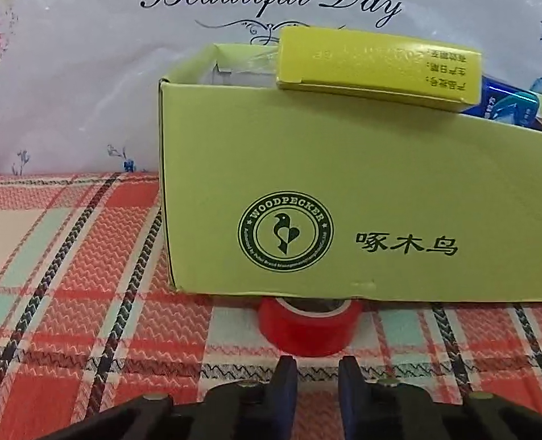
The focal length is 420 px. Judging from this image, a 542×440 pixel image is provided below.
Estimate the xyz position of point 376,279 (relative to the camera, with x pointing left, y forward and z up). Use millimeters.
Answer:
(-44, 170, -24)

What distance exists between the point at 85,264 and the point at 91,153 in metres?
0.13

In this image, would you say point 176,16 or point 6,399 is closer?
point 6,399

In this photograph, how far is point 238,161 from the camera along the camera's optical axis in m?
0.14

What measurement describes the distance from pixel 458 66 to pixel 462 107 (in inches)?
0.60

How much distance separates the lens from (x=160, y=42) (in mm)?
264

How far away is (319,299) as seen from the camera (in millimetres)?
176

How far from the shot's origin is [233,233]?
0.517ft

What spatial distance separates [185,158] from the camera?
143 millimetres

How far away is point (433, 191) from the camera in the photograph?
0.15 meters

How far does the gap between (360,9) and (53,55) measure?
8.49 inches

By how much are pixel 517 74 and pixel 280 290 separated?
257 mm

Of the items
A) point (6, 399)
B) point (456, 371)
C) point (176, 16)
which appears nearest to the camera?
point (6, 399)

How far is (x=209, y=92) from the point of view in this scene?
131 mm

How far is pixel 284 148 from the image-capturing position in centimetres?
14.2

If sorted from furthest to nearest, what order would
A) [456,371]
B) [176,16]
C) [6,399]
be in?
[176,16]
[456,371]
[6,399]

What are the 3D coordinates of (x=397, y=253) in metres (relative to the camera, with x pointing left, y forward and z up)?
(-0.051, 0.164, -0.013)

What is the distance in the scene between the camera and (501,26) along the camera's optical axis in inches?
10.04

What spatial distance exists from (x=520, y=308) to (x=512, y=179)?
9.2cm

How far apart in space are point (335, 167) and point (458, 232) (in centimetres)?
5.9

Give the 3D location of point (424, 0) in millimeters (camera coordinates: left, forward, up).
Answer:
(-100, 250, 154)

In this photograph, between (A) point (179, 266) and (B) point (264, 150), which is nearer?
(B) point (264, 150)

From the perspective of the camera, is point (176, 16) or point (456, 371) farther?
point (176, 16)
